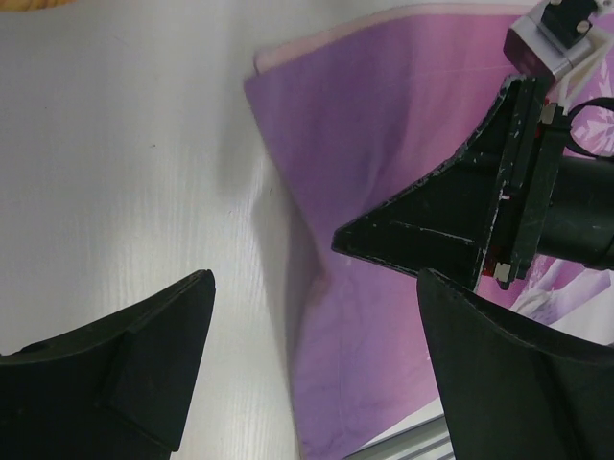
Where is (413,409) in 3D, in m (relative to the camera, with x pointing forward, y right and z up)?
(0.418, 0.115, -0.201)

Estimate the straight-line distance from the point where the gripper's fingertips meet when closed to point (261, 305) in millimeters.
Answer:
153

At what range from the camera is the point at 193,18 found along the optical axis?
0.736 ft

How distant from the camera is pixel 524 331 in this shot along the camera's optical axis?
83mm

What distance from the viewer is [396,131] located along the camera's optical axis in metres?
0.322

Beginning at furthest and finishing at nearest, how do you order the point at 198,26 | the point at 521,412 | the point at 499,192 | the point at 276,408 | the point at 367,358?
1. the point at 367,358
2. the point at 276,408
3. the point at 198,26
4. the point at 499,192
5. the point at 521,412

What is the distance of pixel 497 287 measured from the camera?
1.501ft

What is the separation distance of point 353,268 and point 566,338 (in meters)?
0.251

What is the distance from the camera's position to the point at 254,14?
0.242 m

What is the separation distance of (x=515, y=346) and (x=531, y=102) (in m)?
0.128

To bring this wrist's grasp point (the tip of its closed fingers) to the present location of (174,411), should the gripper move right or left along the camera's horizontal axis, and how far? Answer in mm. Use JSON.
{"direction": "left", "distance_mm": 41}

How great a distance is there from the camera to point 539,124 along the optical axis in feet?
0.565

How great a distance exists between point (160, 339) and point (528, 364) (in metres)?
0.086

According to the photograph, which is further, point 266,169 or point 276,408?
point 276,408

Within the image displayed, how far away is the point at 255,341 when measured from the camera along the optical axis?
29.6cm

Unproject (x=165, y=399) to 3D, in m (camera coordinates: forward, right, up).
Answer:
(0.102, -0.040, -0.046)

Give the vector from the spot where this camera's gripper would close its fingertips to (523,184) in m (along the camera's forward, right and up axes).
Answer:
(0.024, 0.098, 0.041)

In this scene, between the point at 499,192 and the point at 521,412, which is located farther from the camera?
the point at 499,192

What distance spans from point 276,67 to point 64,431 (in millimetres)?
243

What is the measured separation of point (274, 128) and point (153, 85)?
8.3 centimetres

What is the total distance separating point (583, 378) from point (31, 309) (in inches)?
10.28

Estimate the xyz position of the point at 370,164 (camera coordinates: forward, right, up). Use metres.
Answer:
(0.316, 0.050, 0.056)

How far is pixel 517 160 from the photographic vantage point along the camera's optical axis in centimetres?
16.2

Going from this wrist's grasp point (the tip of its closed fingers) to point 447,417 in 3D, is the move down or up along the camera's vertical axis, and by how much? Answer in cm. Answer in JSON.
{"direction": "down", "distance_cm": 3.9}

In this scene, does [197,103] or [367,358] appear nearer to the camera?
[197,103]

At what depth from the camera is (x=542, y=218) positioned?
0.566 ft

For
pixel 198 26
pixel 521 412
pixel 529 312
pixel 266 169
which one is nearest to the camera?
pixel 521 412
